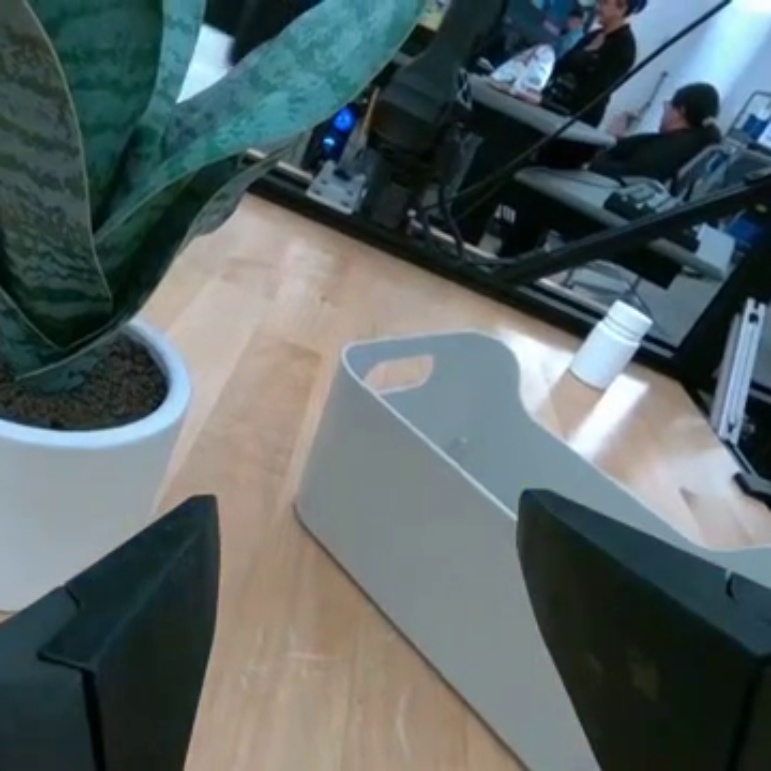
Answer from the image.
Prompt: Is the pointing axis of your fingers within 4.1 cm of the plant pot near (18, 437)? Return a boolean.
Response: false

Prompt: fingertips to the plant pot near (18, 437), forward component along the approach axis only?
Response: roughly 8.1 cm

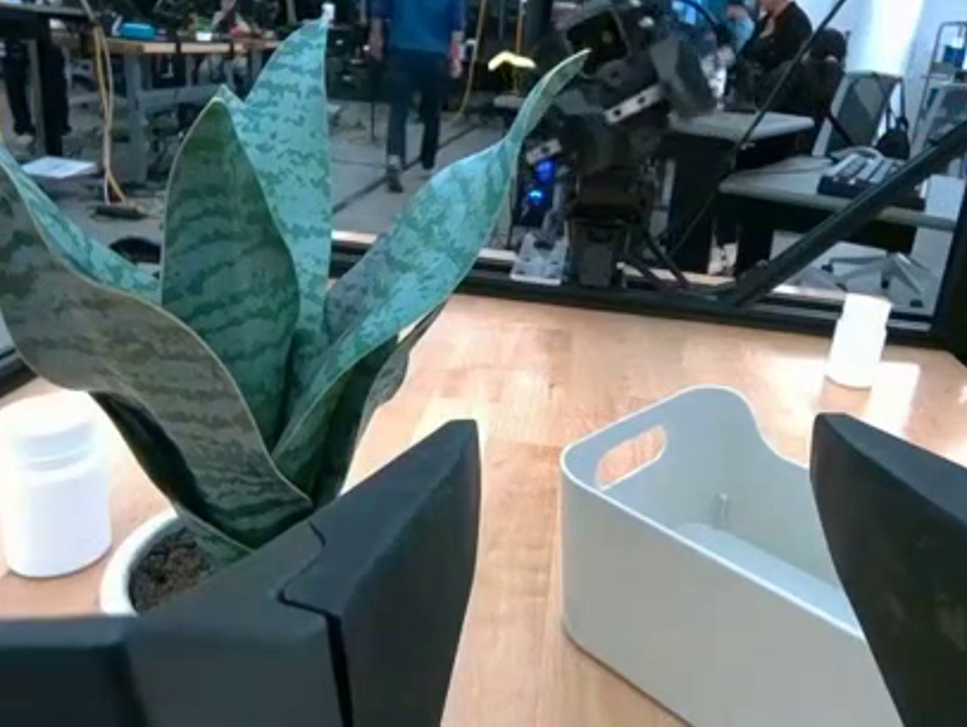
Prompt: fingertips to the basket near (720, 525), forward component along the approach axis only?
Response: roughly 26.1 cm

